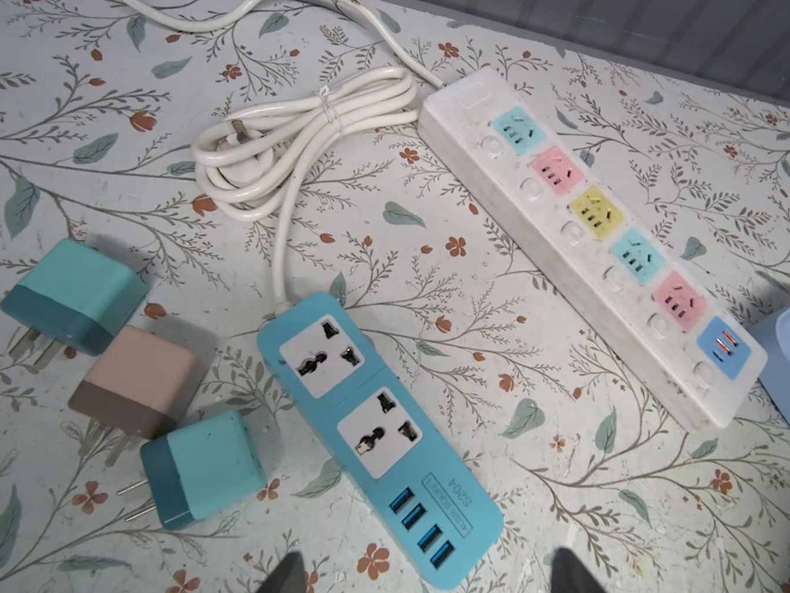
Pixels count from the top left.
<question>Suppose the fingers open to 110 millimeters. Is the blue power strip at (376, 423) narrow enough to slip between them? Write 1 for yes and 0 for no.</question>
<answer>1</answer>
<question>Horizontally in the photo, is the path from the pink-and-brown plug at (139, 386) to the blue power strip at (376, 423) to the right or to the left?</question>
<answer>right</answer>
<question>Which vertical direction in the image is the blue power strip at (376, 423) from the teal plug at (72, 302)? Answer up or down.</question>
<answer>down</answer>
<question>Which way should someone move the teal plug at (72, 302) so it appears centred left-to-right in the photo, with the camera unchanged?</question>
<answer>right</answer>
